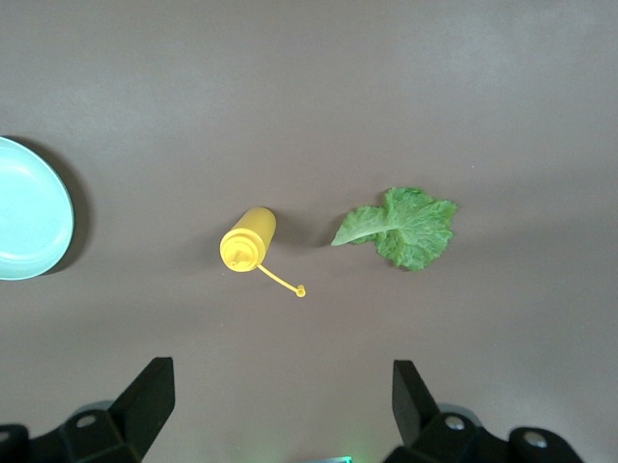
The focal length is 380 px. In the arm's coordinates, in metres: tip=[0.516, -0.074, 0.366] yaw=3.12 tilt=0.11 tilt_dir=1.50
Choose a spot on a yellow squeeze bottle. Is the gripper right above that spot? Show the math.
Yellow squeeze bottle: pixel (243, 248)
Spot straight below the gripper: (302, 215)
Error right in the image ≈ -0.056 m
Error up in the image ≈ -0.004 m
Image right, in the arm's axes = (cos(yaw), sin(yaw)) = (cos(3.12), sin(3.12)) = (-1.000, 0.022)
Image up, in the arm's axes = (-sin(yaw), cos(yaw)) = (-0.022, -1.000)
Move = error right × image right + error up × image up = -0.056 × (-1.000, 0.022) + (-0.004) × (-0.022, -1.000) = (0.056, 0.003) m
Goal = tip + move = (0.516, -0.074) + (0.056, 0.003) = (0.572, -0.071) m
Distance to move = √(0.056² + 0.003²) = 0.056 m
Lined up (within 0.02 m)? 0.056 ≥ 0.02, so no
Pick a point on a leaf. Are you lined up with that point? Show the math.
Leaf: pixel (408, 229)
Spot straight below the gripper: (302, 215)
Error right in the image ≈ 0.144 m
Error up in the image ≈ -0.016 m
Image right, in the arm's axes = (cos(yaw), sin(yaw)) = (cos(3.12), sin(3.12)) = (-1.000, 0.022)
Image up, in the arm's axes = (-sin(yaw), cos(yaw)) = (-0.022, -1.000)
Move = error right × image right + error up × image up = 0.144 × (-1.000, 0.022) + (-0.016) × (-0.022, -1.000) = (-0.144, 0.019) m
Goal = tip + move = (0.516, -0.074) + (-0.144, 0.019) = (0.372, -0.055) m
Distance to move = √((-0.144)² + 0.019²) = 0.145 m
Lined up (within 0.02 m)? 0.145 ≥ 0.02, so no
